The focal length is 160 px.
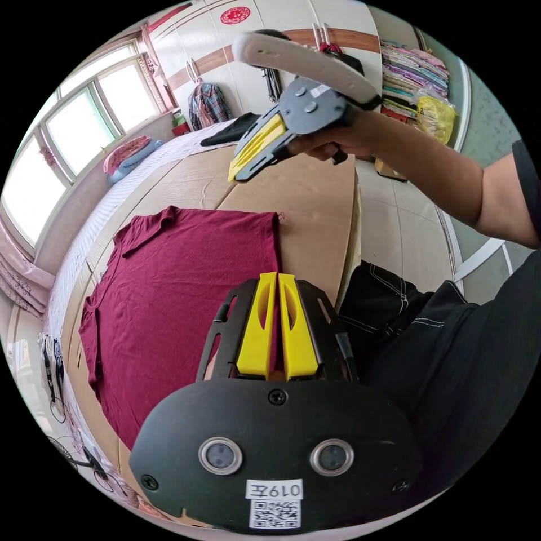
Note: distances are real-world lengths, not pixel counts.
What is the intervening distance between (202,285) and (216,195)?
0.349m

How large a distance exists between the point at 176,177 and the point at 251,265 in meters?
0.848

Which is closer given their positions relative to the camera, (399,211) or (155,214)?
(155,214)

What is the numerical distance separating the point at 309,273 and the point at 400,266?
4.740ft

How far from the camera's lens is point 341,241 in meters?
0.336

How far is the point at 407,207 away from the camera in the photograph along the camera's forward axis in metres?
1.485

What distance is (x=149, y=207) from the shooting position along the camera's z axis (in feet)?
2.096

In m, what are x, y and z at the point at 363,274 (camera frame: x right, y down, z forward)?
(0.209, -0.001, 0.329)

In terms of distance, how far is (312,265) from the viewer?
323 mm

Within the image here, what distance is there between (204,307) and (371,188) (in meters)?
2.375

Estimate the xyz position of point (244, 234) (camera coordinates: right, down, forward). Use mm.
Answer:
(-68, -99, 374)

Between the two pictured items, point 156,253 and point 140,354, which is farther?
point 156,253

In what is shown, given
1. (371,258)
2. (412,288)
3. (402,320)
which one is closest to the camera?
(402,320)

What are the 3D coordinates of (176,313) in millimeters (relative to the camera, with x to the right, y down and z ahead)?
(-219, 88, 316)

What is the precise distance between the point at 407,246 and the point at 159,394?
6.616 ft

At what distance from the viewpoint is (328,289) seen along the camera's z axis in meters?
0.295

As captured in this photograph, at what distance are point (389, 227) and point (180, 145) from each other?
2.647 meters

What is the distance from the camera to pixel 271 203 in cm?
42.1

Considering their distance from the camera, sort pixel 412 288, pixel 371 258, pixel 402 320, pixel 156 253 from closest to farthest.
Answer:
pixel 402 320 → pixel 412 288 → pixel 156 253 → pixel 371 258

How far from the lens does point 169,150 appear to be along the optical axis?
140.7 cm

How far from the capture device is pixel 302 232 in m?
0.362

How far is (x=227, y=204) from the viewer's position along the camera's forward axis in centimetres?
45.7

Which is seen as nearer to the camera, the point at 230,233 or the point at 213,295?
the point at 213,295
